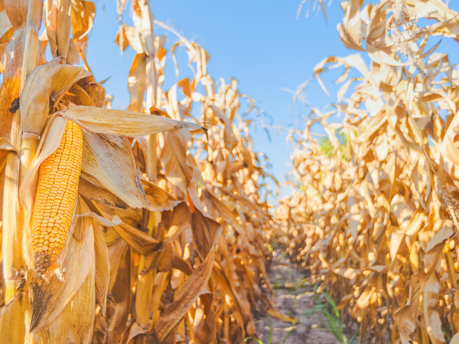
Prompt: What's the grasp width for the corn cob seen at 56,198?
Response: Approx. 4.4 centimeters

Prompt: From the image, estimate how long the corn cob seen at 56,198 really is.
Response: Approx. 17.0 centimeters

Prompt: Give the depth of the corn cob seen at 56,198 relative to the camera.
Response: Approx. 41.0 centimeters

